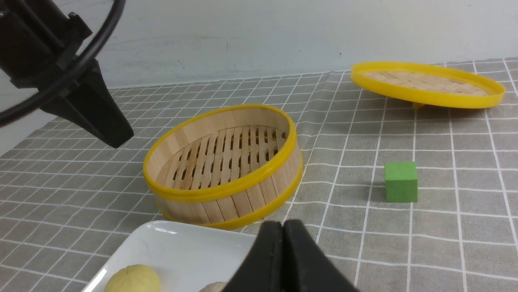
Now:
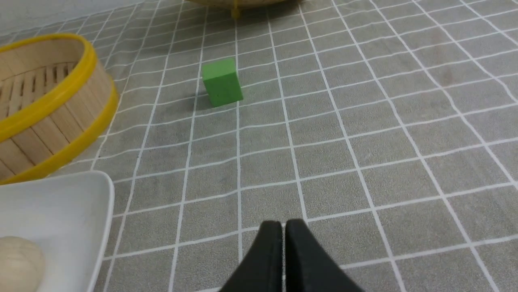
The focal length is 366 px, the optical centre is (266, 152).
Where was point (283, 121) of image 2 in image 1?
[457, 239]
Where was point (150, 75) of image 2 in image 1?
[331, 152]
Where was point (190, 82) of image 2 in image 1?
[366, 168]
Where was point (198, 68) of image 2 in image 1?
[375, 156]
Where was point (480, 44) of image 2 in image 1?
out of view
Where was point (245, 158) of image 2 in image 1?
[415, 268]
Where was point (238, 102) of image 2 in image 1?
[411, 203]
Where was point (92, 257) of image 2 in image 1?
out of view
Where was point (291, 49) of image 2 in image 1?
[472, 159]
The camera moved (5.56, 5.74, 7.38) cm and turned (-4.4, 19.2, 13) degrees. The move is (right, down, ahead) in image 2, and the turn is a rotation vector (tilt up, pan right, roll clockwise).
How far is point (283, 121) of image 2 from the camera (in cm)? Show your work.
In image 1: (457, 239)
Lens distortion: small
Without the rotation = (457, 239) rotated by (4.4, -19.2, -13) degrees = (329, 175)
Shift in y = 175 − 121 = 54 px
Pixels from centre = 175 − 152 = 23 px
Depth = (focal length × move down − pixels from centre × move ahead) / shift = (366 × 5.74 − 23 × 7.38) / 54 = (2100.84 − 169.74) / 54 = 1931.1 / 54 = 35.8 cm
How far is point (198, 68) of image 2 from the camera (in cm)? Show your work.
In image 1: (375, 156)
Lens distortion: small
Without the rotation = (375, 156) rotated by (4.4, -19.2, -13) degrees = (245, 118)
Shift in y = 118 − 68 = 50 px
Pixels from centre = 118 − 152 = -34 px
Depth = (focal length × move down − pixels from centre × move ahead) / shift = (366 × 5.74 − (-34) × 7.38) / 50 = (2100.84 − (-250.92)) / 50 = 2351.76 / 50 = 47.0 cm
